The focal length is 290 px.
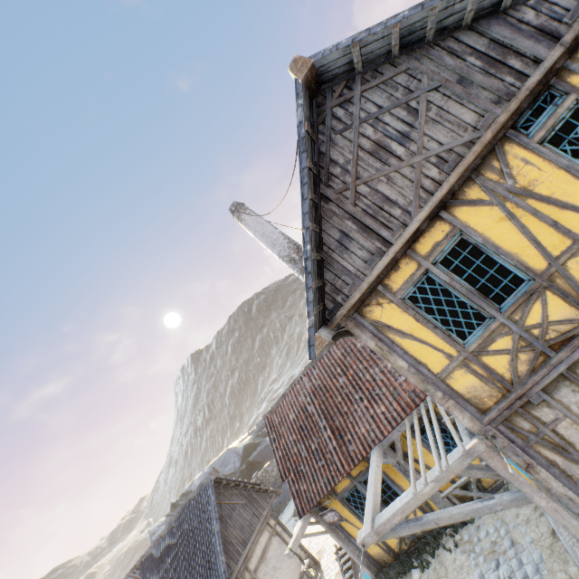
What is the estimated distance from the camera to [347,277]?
203 inches

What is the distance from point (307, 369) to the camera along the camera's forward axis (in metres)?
11.3

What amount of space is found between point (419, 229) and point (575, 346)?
287cm

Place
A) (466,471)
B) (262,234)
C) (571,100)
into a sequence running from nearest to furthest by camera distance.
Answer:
(571,100) → (466,471) → (262,234)

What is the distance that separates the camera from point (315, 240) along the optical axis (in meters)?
4.99

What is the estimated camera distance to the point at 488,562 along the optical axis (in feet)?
21.4

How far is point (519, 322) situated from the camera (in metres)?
4.57

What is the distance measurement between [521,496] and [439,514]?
1.42 metres

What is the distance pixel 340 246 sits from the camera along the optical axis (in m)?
5.16

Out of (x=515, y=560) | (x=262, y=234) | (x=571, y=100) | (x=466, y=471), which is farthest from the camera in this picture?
(x=262, y=234)

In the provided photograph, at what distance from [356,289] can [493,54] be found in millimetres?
3938

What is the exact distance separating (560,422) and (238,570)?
1192cm

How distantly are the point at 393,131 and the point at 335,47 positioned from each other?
1.49m

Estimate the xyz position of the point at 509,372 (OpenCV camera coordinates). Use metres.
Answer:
(3.57, 1.34, 4.69)

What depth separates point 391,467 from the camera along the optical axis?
8.55m

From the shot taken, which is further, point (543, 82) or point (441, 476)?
point (441, 476)

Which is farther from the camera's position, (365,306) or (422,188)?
(365,306)

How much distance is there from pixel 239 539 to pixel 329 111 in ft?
48.6

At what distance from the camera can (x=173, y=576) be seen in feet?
39.4

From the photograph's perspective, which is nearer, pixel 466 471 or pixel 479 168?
pixel 479 168

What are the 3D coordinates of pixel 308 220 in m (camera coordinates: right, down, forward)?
(0.30, -1.11, 4.64)

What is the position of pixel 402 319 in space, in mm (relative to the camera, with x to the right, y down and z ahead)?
(2011, 541, 5168)

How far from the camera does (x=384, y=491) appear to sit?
8680 millimetres
